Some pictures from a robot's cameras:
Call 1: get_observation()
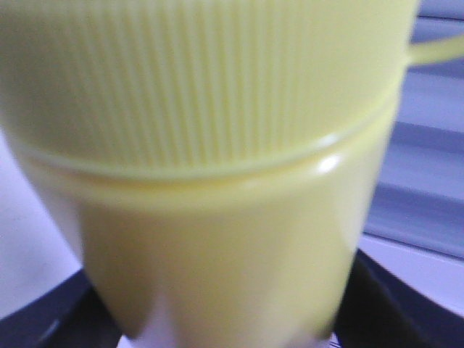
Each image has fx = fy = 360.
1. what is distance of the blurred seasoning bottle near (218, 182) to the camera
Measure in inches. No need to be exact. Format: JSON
{"estimate_in": 2}
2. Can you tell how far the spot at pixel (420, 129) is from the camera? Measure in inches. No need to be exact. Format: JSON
{"estimate_in": 34}
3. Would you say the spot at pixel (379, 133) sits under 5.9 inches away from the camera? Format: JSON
{"estimate": true}
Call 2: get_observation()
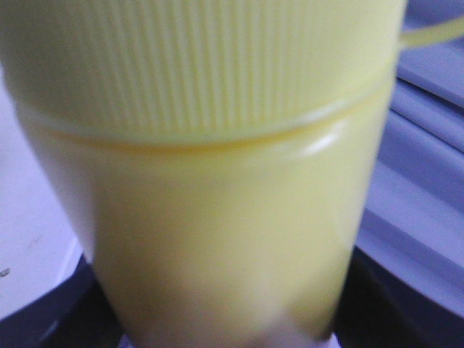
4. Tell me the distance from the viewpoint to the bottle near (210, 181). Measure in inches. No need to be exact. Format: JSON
{"estimate_in": 2}
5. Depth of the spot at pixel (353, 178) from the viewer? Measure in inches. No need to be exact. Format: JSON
{"estimate_in": 3}
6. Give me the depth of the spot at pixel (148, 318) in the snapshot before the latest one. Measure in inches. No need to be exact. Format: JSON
{"estimate_in": 3}
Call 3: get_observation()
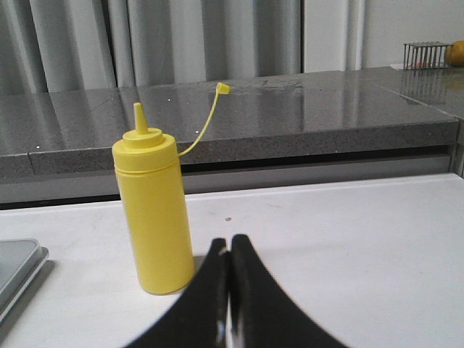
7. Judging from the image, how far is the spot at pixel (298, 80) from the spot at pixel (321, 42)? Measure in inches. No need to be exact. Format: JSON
{"estimate_in": 8}
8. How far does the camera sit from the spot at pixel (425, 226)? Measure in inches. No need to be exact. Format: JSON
{"estimate_in": 19}
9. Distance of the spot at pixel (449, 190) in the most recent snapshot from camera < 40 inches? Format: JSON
{"estimate": true}
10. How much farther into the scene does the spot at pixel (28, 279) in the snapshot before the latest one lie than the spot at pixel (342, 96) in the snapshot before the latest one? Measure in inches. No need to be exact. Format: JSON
{"estimate_in": 11}
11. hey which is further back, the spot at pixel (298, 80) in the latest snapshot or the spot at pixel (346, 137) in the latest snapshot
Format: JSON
{"estimate": "spot at pixel (298, 80) in the latest snapshot"}
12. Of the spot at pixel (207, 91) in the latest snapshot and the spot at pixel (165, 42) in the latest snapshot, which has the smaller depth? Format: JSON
{"estimate": "spot at pixel (207, 91) in the latest snapshot"}
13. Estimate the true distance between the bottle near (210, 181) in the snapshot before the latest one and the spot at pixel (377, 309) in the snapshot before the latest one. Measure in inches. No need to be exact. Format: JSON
{"estimate_in": 2}
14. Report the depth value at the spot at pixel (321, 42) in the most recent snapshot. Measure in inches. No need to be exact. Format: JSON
{"estimate_in": 45}
